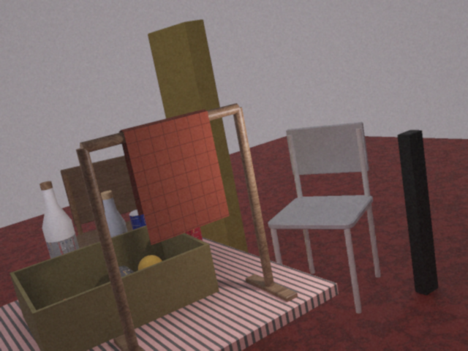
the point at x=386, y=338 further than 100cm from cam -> yes
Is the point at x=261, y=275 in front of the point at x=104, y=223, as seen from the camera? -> no
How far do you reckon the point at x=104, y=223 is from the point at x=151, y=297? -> 26.4cm
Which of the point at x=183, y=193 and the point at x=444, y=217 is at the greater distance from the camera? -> the point at x=444, y=217
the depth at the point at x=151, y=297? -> 113.4cm
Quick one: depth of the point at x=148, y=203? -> 98.6cm
